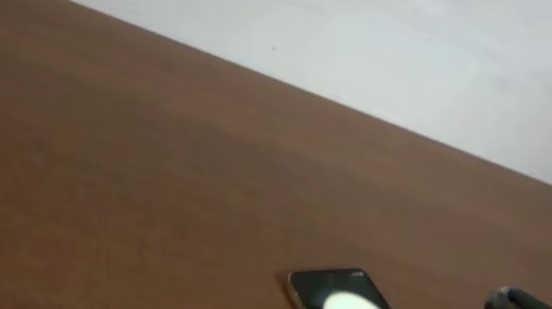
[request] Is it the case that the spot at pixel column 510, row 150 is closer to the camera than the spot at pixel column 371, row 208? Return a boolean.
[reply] false
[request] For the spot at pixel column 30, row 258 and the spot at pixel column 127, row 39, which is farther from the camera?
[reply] It would be the spot at pixel column 127, row 39.
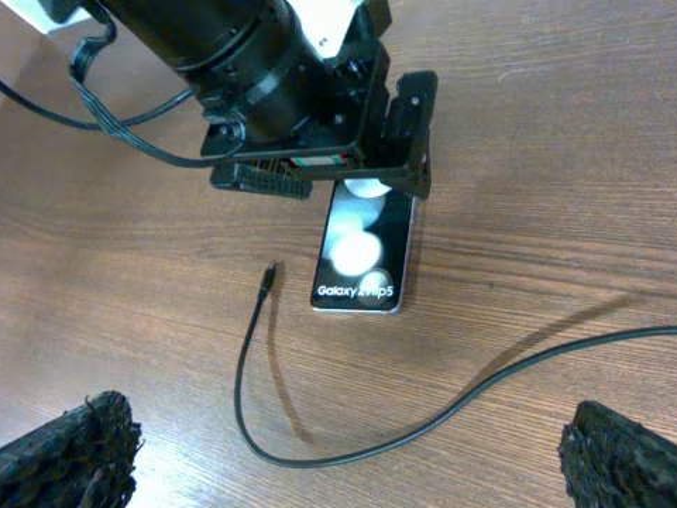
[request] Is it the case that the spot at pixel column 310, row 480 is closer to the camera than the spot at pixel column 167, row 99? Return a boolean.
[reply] true
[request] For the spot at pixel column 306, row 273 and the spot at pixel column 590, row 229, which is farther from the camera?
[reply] It would be the spot at pixel column 306, row 273.
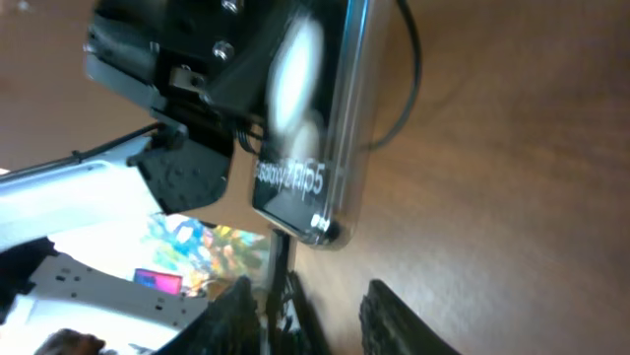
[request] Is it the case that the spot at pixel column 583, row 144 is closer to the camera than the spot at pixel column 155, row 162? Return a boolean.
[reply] true
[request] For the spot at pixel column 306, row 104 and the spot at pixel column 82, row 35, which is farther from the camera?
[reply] It would be the spot at pixel column 82, row 35.
